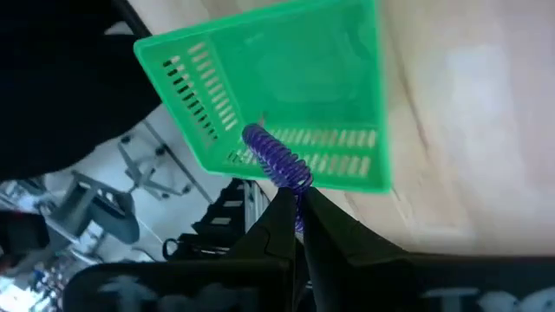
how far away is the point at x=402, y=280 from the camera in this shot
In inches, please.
The camera is 1.5 inches from the point at x=402, y=280.

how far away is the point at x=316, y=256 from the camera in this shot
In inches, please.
The camera is 3.2 inches from the point at x=316, y=256.

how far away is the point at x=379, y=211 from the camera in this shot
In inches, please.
The camera is 10.0 inches from the point at x=379, y=211.

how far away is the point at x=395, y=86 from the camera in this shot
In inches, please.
The camera is 7.0 inches from the point at x=395, y=86.

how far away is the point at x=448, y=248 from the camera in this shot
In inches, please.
The camera is 9.5 inches from the point at x=448, y=248.

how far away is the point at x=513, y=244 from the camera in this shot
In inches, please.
The camera is 8.2 inches from the point at x=513, y=244.

